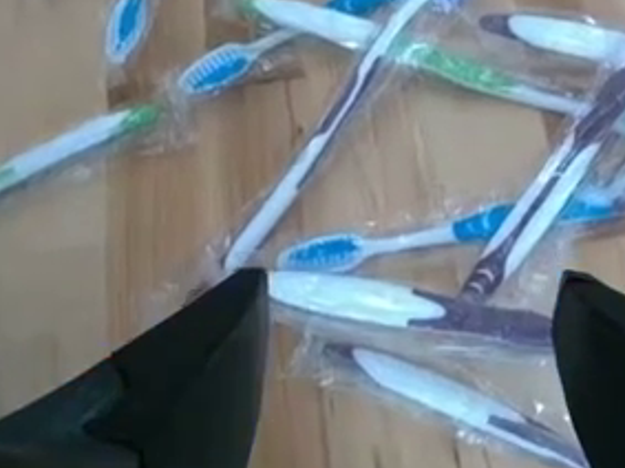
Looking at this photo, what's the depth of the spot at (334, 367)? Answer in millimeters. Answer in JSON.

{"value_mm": 256}

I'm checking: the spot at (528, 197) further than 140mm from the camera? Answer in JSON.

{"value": true}

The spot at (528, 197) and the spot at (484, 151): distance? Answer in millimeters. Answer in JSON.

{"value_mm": 30}

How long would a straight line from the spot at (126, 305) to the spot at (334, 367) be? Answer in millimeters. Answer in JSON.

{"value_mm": 82}

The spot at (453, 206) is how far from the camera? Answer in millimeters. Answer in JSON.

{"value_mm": 269}

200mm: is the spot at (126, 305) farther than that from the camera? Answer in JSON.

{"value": true}

